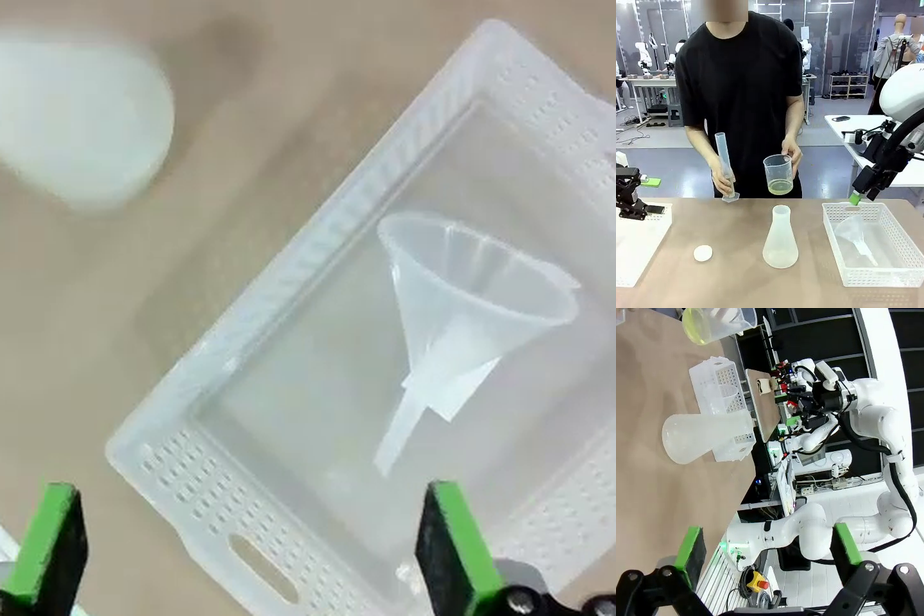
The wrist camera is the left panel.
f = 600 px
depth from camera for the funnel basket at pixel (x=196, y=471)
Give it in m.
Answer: around 0.321 m
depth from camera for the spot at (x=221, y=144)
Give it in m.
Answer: around 0.337 m
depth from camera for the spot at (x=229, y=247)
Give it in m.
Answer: around 0.342 m
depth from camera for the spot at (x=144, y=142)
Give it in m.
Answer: around 0.313 m
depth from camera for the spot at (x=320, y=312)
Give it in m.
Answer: around 0.339 m
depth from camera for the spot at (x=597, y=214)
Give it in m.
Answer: around 0.312 m
